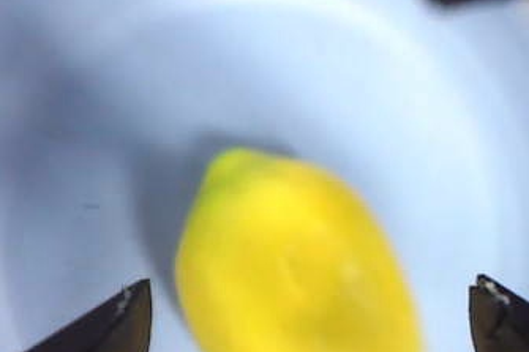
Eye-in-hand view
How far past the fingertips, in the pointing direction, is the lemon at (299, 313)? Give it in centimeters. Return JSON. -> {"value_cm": 7.4}
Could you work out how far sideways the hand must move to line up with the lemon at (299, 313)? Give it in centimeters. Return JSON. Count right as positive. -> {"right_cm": -0.5}
